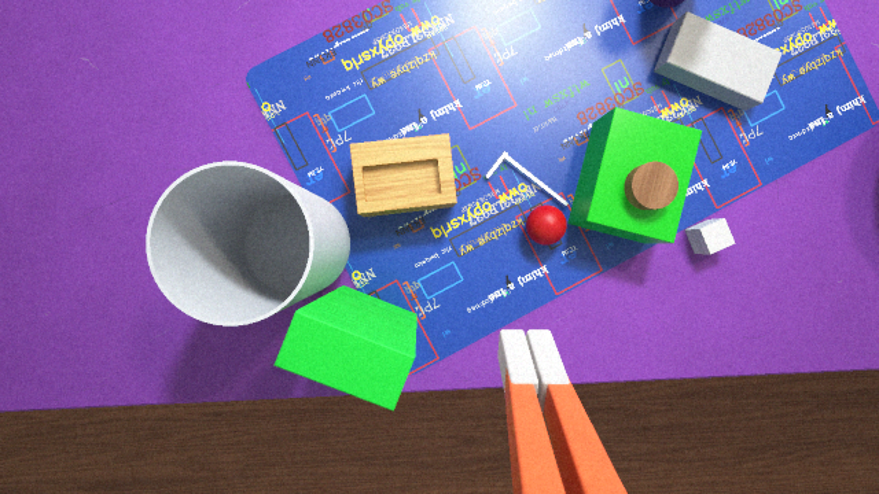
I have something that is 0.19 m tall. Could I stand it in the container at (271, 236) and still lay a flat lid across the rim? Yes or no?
No.
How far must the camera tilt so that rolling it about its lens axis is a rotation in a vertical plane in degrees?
88
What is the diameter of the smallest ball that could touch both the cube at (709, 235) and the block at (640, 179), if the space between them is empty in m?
0.03
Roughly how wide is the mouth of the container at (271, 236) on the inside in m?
0.09
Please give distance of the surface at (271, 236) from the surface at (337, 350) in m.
0.17
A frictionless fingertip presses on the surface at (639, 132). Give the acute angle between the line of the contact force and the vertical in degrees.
0
